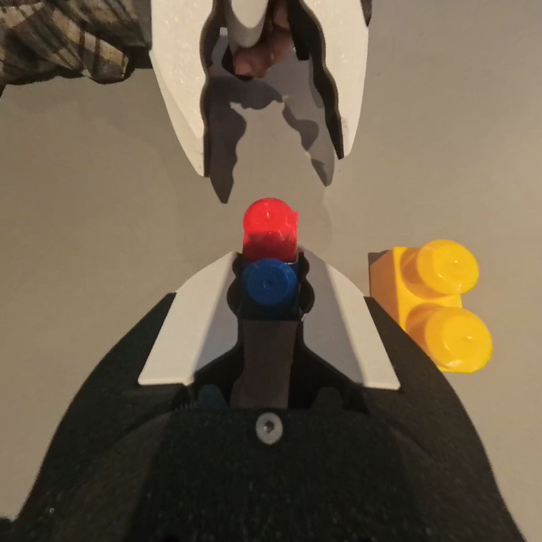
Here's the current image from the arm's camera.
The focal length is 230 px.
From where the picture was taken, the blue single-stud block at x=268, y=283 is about 4.0 in away.
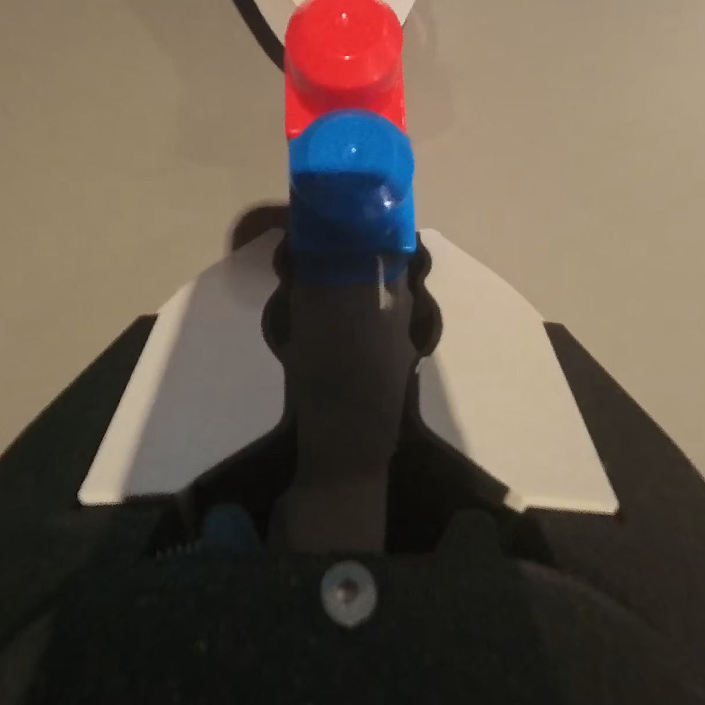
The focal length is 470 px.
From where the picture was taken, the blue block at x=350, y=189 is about 3.6 in away.
